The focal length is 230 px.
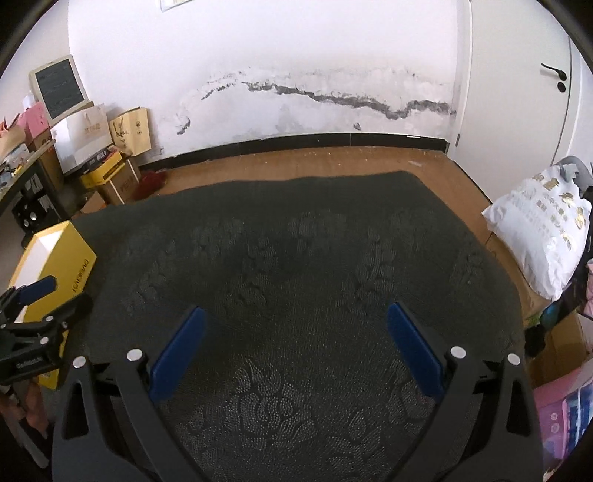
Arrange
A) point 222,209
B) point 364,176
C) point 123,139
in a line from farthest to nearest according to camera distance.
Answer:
1. point 123,139
2. point 364,176
3. point 222,209

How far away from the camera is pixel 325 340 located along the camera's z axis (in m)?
0.225

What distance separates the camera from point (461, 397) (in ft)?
0.140

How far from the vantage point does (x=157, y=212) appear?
16.28 inches

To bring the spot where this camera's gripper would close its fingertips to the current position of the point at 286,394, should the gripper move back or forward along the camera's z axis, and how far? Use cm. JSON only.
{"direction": "forward", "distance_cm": 5.9}

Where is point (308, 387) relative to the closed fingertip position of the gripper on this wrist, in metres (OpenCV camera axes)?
(0.009, 0.106, 0.063)

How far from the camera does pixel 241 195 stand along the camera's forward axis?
418mm

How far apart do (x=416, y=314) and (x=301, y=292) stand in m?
0.142

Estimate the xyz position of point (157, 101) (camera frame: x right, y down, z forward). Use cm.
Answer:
(-98.2, -98.5, 111.6)

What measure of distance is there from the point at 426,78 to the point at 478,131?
498mm

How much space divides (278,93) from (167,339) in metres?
1.504

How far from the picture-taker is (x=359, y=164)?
1310mm

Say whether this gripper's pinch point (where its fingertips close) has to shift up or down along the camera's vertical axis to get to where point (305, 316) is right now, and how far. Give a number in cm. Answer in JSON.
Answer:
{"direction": "down", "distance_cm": 4.6}

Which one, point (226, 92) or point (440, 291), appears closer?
point (440, 291)

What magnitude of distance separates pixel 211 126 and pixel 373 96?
1.121 metres

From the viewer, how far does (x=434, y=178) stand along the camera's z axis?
3.881ft

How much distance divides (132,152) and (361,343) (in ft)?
5.678

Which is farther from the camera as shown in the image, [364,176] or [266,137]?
[266,137]

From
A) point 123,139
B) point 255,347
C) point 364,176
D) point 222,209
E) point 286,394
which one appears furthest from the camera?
point 123,139

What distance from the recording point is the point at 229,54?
3.193 ft

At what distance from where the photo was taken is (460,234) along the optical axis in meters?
0.308

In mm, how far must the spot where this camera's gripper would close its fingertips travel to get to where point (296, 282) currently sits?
151

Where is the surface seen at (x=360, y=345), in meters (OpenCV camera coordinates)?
(0.066, 0.108, 0.218)

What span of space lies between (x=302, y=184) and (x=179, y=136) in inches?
56.70

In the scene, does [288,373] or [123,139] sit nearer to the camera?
[288,373]

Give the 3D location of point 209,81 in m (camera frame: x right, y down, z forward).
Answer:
(-0.565, -1.033, 1.092)

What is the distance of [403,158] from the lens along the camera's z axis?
1.346 meters
